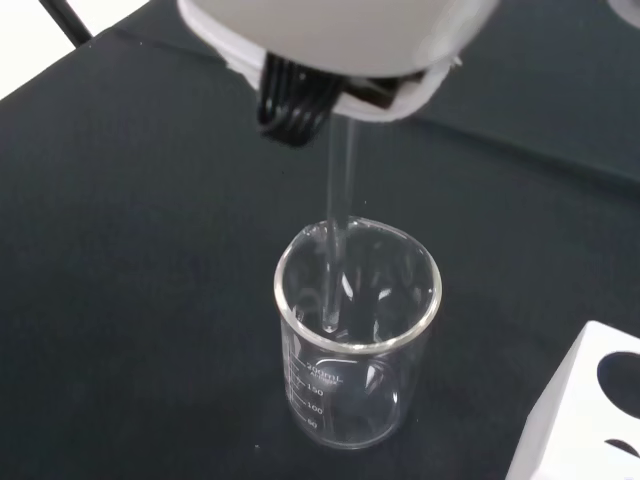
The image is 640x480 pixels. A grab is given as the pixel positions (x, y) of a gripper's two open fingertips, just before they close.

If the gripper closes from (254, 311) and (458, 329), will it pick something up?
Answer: Yes

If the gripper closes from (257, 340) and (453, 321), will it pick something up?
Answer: Yes

